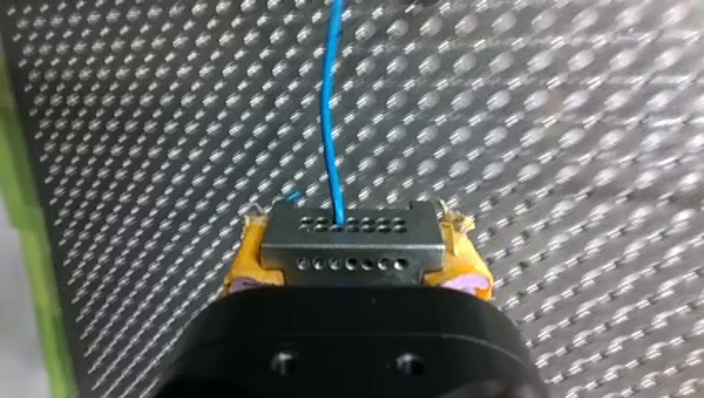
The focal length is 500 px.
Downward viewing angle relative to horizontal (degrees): 61
